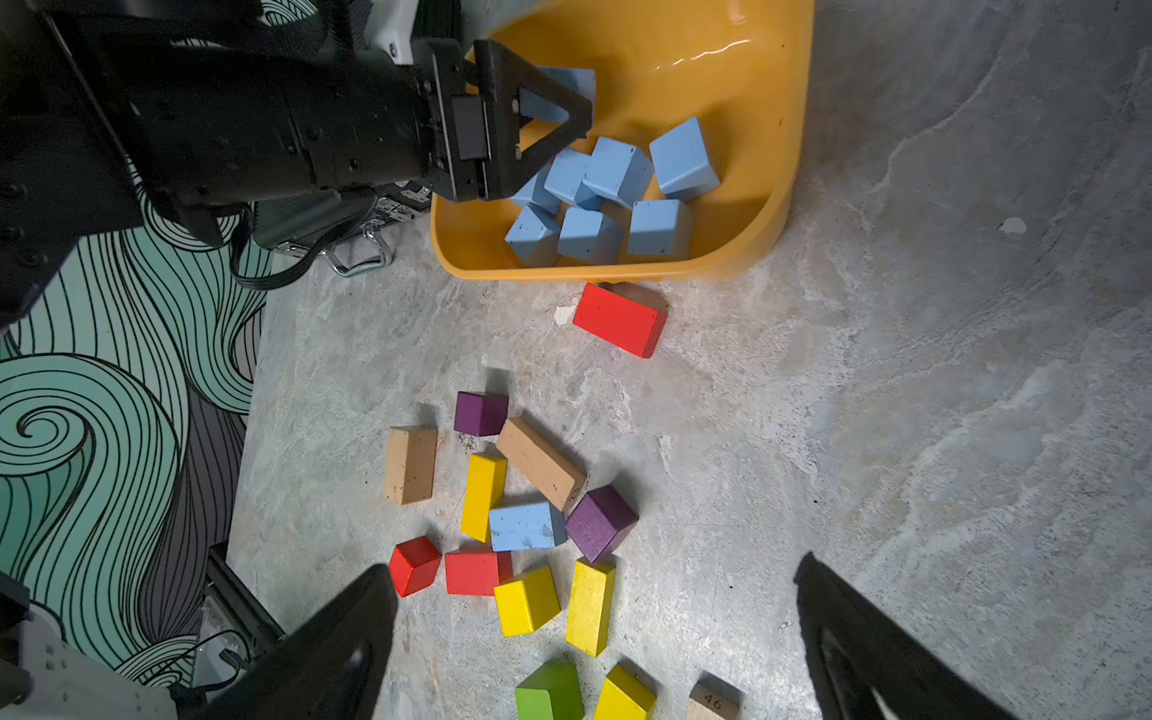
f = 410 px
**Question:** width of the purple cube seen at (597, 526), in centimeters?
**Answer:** 3.9

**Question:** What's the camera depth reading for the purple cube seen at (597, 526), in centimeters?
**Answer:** 24.5

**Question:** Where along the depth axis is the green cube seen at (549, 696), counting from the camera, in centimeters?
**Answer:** 25.6

